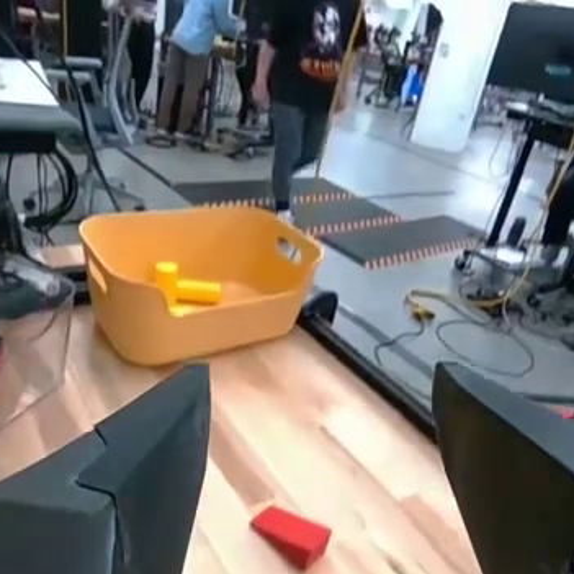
To grasp the red block at (300, 538), the gripper must open about 3.2 cm.
End to end, the red block at (300, 538) spans about 6.2 cm.
